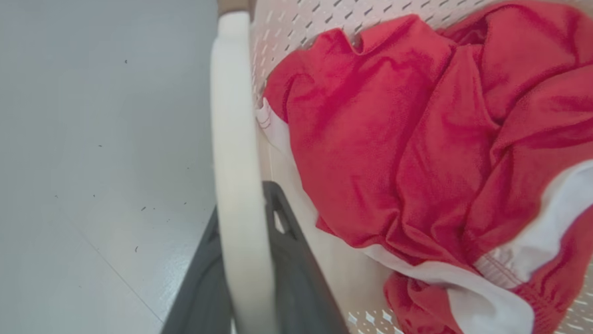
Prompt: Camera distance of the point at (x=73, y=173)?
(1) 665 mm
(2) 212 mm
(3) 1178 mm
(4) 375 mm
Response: 2

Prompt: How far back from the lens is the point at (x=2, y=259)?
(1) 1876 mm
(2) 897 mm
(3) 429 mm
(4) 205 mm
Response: 4

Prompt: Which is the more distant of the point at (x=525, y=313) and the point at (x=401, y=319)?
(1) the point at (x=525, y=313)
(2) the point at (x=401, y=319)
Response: 2

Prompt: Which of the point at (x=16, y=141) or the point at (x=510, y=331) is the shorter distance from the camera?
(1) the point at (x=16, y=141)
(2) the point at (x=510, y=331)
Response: 2

